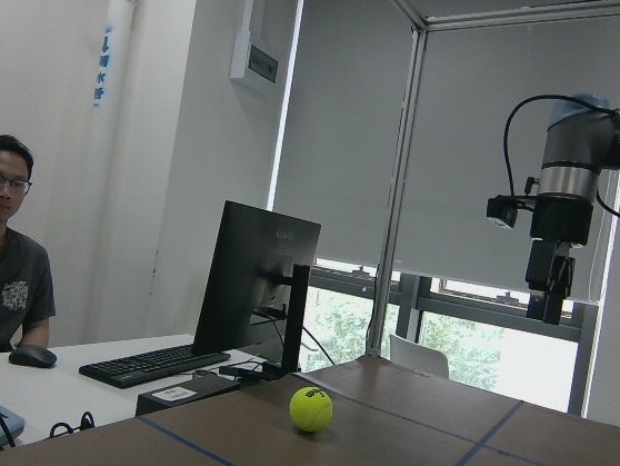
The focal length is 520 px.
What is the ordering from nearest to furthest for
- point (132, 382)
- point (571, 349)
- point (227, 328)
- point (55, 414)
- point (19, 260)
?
point (55, 414) → point (227, 328) → point (132, 382) → point (19, 260) → point (571, 349)

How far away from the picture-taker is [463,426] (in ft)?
3.11

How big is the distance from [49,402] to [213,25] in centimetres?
202.1

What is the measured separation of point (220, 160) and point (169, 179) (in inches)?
14.55

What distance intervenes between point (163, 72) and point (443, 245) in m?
1.60

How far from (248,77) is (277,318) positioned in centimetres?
178.1

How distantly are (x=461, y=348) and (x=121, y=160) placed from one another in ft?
6.51

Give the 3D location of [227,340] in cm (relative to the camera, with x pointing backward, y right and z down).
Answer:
(-110.3, -17.8, 23.2)

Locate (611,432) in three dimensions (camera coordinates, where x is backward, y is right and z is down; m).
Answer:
(-1.062, 0.618, 0.408)

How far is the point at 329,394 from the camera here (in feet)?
3.33

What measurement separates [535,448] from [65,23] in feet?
8.41

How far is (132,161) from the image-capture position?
8.053ft

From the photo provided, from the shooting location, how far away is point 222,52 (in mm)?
2581

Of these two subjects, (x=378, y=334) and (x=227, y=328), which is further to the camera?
(x=378, y=334)

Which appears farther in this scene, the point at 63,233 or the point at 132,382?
the point at 63,233

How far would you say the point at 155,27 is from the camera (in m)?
2.47

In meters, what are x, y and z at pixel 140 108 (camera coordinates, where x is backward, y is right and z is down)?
(-2.462, -0.812, -0.597)

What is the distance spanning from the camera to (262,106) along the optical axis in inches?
114.61

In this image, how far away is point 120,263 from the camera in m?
2.44

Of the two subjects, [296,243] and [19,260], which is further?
[19,260]

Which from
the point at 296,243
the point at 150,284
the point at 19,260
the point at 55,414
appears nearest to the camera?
the point at 55,414

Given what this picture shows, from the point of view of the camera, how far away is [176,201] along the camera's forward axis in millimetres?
2410

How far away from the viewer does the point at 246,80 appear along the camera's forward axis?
2.70 meters
